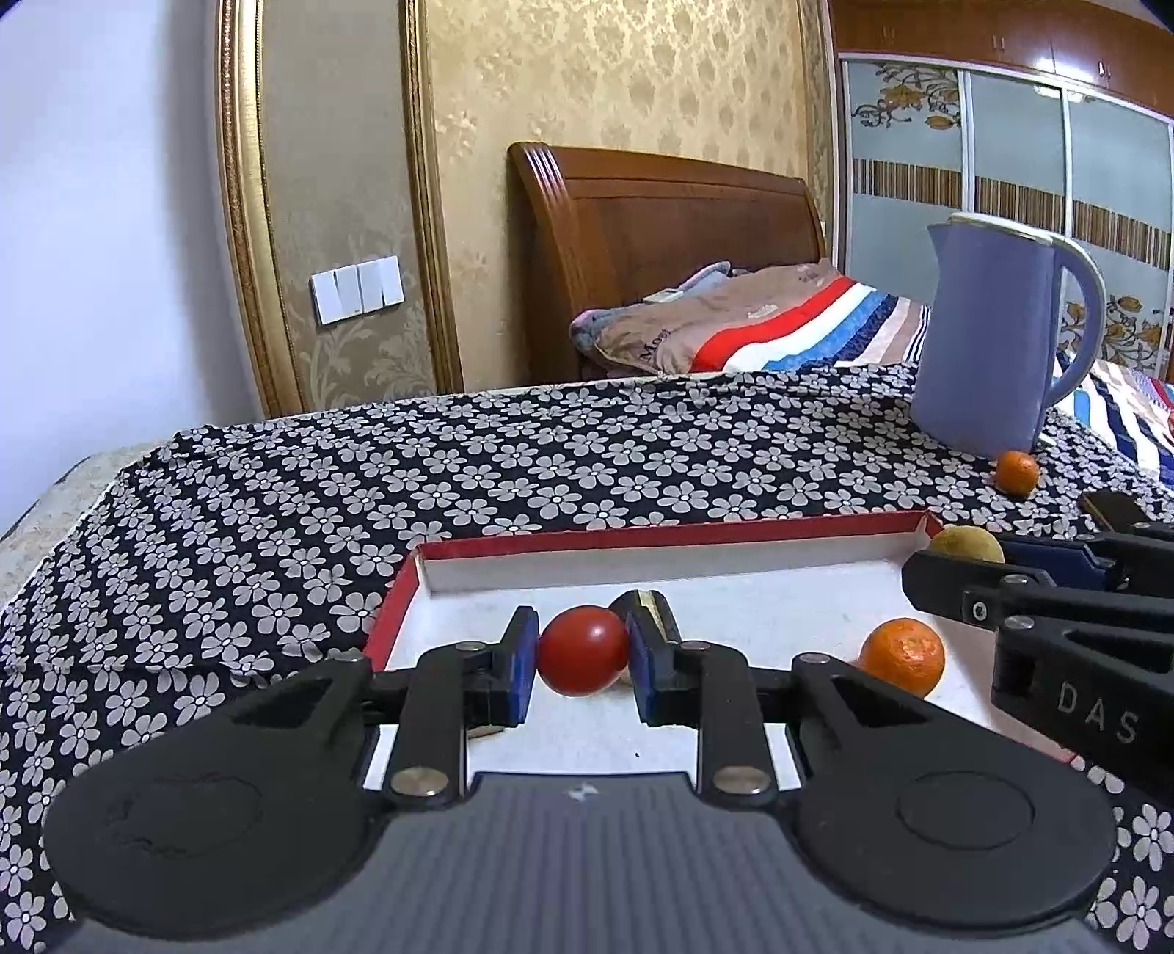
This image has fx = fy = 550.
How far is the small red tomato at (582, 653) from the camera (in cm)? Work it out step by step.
Actual size ≈ 2.2 cm
Edge pixels: (582, 605), (582, 695)
Size in pixels = 695 - 605 = 90 px
Distance = focal length · actual size / size in pixels = 550 · 2.2 / 90 = 13.4 cm
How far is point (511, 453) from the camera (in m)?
0.477
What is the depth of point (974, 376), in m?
0.426
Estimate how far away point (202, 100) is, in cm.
58.0
